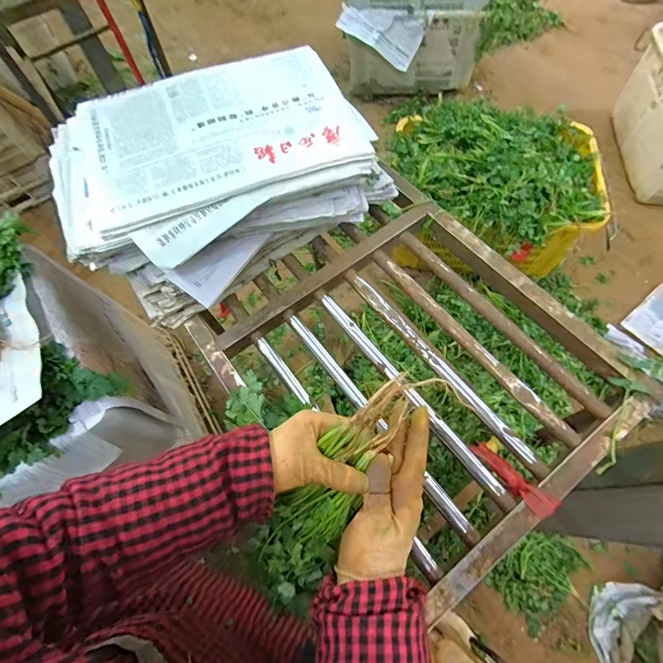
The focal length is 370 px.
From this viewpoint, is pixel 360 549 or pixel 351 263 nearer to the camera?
pixel 360 549

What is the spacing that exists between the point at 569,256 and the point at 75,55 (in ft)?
8.90

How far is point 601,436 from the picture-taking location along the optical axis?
1.534 feet

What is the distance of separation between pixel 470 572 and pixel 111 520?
365mm

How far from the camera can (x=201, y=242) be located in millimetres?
507

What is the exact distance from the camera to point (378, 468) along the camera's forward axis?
0.36 metres

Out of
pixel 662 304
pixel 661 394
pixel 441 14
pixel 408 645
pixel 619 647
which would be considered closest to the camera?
pixel 408 645

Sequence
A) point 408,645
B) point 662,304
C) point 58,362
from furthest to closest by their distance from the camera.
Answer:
point 662,304 > point 58,362 > point 408,645

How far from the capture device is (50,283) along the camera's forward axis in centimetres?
65.5

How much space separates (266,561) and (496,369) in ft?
1.25

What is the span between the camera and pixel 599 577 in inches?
45.07

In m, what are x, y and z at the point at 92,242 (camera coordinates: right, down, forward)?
(-0.313, -0.116, 0.490)

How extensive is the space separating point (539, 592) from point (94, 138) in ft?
5.16

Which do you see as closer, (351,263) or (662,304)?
(351,263)

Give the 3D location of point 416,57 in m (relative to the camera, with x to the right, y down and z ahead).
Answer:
(0.435, -1.397, 1.902)

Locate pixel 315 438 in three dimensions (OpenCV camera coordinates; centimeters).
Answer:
(-1.6, 10.7, 37.5)

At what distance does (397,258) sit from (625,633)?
1413 millimetres

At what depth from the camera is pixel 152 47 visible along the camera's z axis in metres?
1.32

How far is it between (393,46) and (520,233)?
4.357 feet

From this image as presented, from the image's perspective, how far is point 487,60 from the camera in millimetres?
2300

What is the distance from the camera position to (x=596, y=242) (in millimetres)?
1641

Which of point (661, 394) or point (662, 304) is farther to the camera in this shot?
point (662, 304)

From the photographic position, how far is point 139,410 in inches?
22.80
